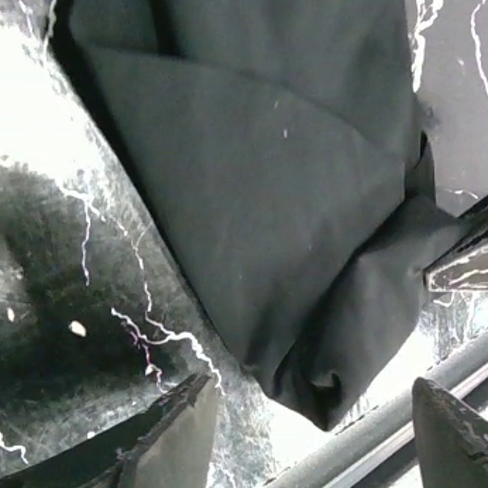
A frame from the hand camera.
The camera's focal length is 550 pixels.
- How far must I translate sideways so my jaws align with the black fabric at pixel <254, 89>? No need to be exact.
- left 16 mm
